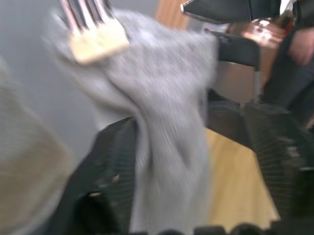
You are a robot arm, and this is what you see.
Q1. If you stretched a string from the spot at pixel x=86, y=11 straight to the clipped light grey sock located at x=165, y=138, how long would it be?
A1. 5.6 cm

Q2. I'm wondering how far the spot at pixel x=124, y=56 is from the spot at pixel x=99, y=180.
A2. 4.9 cm

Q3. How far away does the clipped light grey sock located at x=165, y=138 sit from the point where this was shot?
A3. 9.4 cm

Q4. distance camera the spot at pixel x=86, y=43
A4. 9.7 cm

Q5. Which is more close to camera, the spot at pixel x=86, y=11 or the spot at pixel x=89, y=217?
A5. the spot at pixel x=89, y=217

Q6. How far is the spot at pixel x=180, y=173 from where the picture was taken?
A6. 9.9 cm

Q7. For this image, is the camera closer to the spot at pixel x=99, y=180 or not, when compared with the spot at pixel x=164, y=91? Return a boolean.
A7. true

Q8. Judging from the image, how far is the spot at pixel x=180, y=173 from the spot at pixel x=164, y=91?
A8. 3.2 cm

